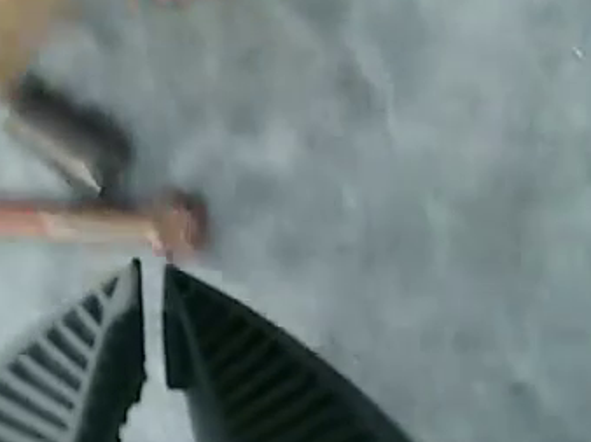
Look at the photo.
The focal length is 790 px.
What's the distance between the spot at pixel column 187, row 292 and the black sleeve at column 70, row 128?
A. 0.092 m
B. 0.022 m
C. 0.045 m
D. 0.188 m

A

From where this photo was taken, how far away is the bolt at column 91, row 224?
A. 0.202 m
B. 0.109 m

A

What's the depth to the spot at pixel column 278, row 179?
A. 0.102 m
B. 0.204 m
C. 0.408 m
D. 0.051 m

B

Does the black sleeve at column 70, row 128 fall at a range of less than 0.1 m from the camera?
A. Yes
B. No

B

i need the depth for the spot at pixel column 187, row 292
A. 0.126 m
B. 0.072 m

A

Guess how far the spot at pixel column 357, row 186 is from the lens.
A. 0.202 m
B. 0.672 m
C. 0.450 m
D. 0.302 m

A

